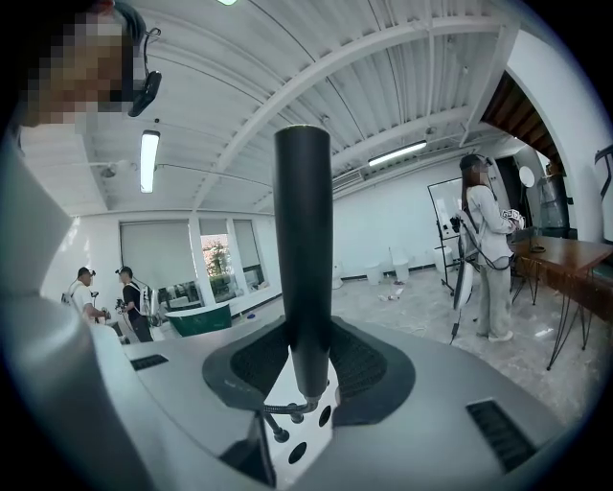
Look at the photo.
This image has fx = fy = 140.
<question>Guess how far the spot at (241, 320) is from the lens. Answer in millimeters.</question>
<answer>approximately 2899 mm</answer>
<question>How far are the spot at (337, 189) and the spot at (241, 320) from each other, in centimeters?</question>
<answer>approximately 406.3 cm</answer>
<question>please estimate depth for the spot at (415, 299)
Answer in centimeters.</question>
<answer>approximately 201.3 cm</answer>
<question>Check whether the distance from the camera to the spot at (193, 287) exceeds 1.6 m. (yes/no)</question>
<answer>yes</answer>
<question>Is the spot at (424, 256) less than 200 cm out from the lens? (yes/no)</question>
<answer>no</answer>
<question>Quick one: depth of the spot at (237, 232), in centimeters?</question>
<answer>approximately 398.1 cm</answer>
